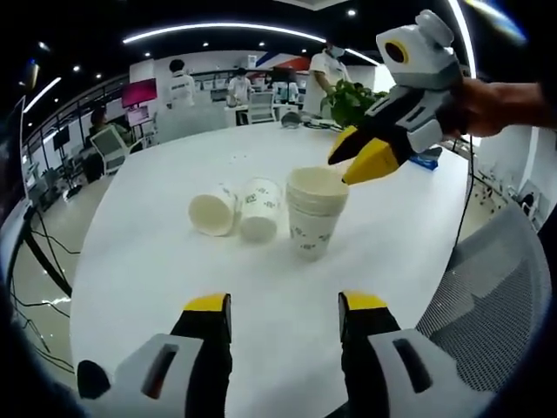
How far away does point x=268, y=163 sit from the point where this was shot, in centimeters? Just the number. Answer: 53.8
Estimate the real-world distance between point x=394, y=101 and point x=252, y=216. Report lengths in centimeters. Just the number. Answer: 22.5
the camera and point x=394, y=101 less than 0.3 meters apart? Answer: yes
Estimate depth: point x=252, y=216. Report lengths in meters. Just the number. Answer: 0.247
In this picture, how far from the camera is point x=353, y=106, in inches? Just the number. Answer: 26.0
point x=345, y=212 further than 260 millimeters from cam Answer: yes
